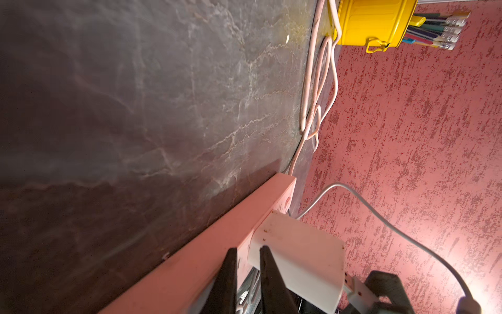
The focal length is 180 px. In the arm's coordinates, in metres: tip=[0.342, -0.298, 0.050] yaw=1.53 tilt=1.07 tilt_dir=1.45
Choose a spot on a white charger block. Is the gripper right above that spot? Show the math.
White charger block: at (299, 258)
Going straight down, the gripper lands at: (215, 236)
Offset right in the image ~ 0.021 m
Offset up in the image ~ -0.012 m
Image right, in the arm's axes = (cos(yaw), sin(yaw)) = (cos(1.53), sin(1.53)) = (0.041, 0.999)
Image up, in the arm's axes = (-sin(yaw), cos(yaw)) = (-0.999, 0.041)
Move = offset right * image right + offset up * image up = 0.021 * (0.041, 0.999) + (-0.012) * (-0.999, 0.041) = (0.013, 0.020) m
Target = tip + move = (0.342, -0.298) + (0.013, 0.020) = (0.355, -0.278) m
Distance to move = sqrt(0.013**2 + 0.020**2) = 0.024 m
Lined up (within 0.02 m)? 0.024 >= 0.02, so no
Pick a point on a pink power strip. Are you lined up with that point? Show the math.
Pink power strip: at (216, 231)
Going straight down, the gripper lands at: (215, 236)
Offset right in the image ~ 0.006 m
Offset up in the image ~ -0.005 m (as if seen from straight overhead; perspective puts the point's pixel above the landing spot)
Image right, in the arm's axes = (cos(yaw), sin(yaw)) = (cos(1.53), sin(1.53)) = (0.041, 0.999)
Image up, in the arm's axes = (-sin(yaw), cos(yaw)) = (-0.999, 0.041)
Move = offset right * image right + offset up * image up = 0.006 * (0.041, 0.999) + (-0.005) * (-0.999, 0.041) = (0.005, 0.006) m
Target = tip + move = (0.342, -0.298) + (0.005, 0.006) = (0.347, -0.292) m
Distance to move = sqrt(0.005**2 + 0.006**2) = 0.008 m
Lined up (within 0.02 m)? 0.008 < 0.02, so yes
